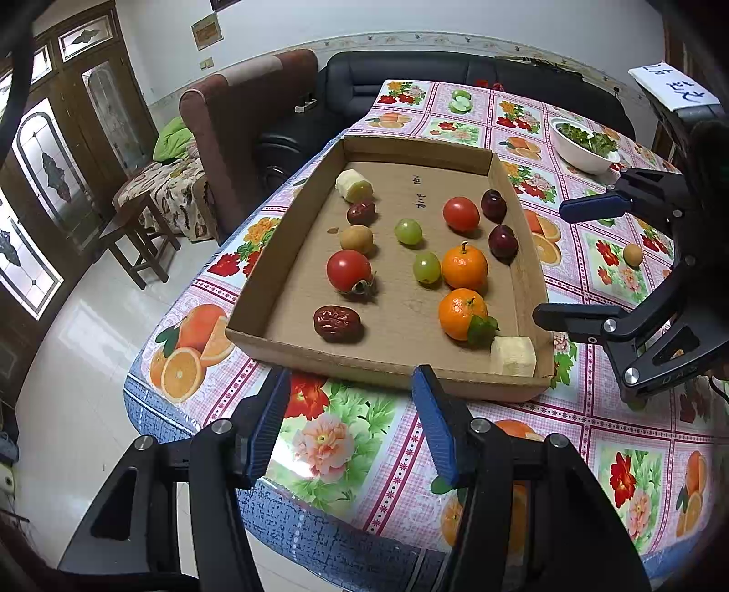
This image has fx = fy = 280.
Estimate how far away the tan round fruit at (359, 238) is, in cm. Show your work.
Actual size: about 2.8 cm
Opposite edges: (340, 234), (373, 241)
Size in pixels = sqrt((373 - 340)^2 + (241 - 234)^2) = 34 px
Depth = focal length * actual size / size in pixels = 280 * 2.8 / 34 = 23.1 cm
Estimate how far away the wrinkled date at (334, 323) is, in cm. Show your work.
Actual size: about 3.2 cm
Opposite edges: (313, 323), (361, 323)
Size in pixels = 361 - 313 = 48 px
Depth = focal length * actual size / size in pixels = 280 * 3.2 / 48 = 18.7 cm
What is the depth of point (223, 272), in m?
0.248
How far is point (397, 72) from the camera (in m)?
1.128
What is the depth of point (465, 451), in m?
0.064
